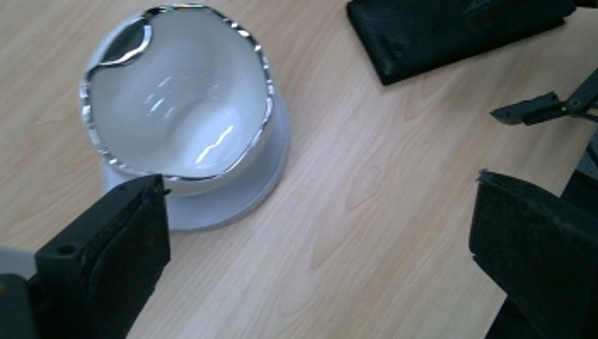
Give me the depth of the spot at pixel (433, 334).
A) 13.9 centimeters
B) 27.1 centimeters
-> B
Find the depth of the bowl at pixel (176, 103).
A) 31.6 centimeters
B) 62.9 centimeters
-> A
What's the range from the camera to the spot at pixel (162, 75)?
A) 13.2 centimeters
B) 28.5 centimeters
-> B
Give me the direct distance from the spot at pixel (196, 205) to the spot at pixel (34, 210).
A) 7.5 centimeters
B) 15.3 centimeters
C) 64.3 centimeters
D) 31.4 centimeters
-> B
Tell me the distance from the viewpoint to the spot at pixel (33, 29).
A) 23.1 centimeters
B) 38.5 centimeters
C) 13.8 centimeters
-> B
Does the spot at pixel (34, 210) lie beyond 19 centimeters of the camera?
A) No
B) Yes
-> B
